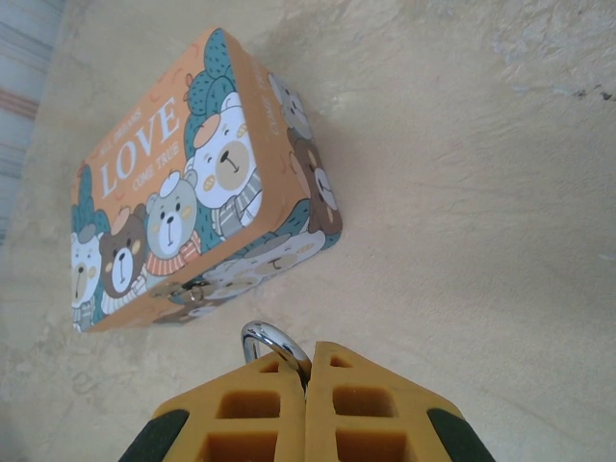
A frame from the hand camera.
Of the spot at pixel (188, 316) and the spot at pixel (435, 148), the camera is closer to the spot at pixel (435, 148).
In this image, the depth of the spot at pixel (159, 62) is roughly 0.396 meters.
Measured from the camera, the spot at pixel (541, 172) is 0.166 meters away.
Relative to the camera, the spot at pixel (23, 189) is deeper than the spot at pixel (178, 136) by 0.369 meters.
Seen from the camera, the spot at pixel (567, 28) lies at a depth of 0.170 meters.
